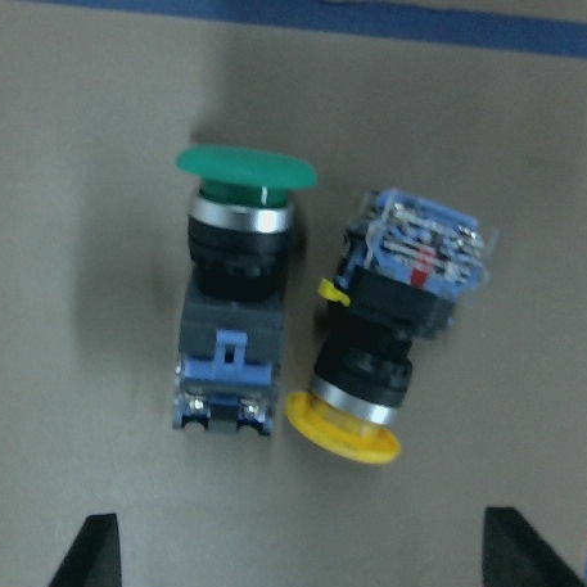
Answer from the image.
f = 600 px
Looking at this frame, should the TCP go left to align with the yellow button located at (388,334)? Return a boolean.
False
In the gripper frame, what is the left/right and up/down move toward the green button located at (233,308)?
Move the gripper 18 mm to the left and 55 mm up.
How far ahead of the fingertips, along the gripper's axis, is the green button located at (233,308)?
Approx. 27 mm.
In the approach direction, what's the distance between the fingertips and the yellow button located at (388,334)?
38 mm ahead.
